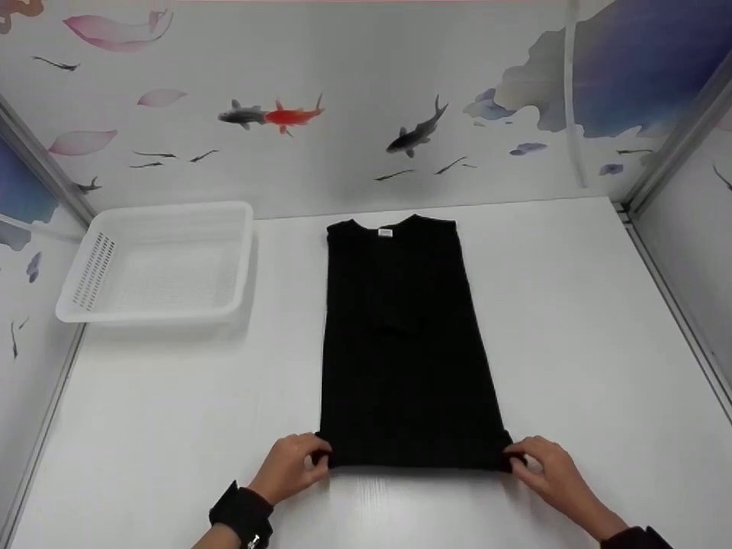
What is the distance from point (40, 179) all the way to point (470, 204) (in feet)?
2.866

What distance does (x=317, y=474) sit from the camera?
549 millimetres

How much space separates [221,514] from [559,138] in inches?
32.92

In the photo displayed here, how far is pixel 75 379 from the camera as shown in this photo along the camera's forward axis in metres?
0.708

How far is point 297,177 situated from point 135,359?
48.4 centimetres

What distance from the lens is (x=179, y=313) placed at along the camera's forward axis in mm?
792

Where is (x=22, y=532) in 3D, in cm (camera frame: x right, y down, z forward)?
(-53.7, 40.4, 57.4)

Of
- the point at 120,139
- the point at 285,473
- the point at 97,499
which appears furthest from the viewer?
the point at 120,139

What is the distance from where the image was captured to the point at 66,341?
789mm

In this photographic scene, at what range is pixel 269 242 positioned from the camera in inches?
34.67

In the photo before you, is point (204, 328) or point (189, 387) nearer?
point (189, 387)

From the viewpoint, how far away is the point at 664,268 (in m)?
0.923

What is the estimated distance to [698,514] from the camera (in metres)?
0.604

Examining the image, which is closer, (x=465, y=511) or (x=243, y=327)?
(x=465, y=511)

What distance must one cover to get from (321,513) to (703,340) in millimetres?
748

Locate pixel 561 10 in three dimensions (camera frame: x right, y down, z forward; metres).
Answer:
(0.278, -0.382, 0.623)

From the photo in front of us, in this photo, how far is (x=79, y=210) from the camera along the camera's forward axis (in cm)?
79.9

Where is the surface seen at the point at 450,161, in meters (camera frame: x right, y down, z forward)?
(0.165, -0.228, 0.843)

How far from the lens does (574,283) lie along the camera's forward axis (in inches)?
31.97

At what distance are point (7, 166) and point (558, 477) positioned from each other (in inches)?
38.99

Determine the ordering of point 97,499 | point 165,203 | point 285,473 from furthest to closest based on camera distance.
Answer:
point 165,203 > point 97,499 > point 285,473

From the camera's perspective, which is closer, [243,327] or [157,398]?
[157,398]

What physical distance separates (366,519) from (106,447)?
0.448 metres
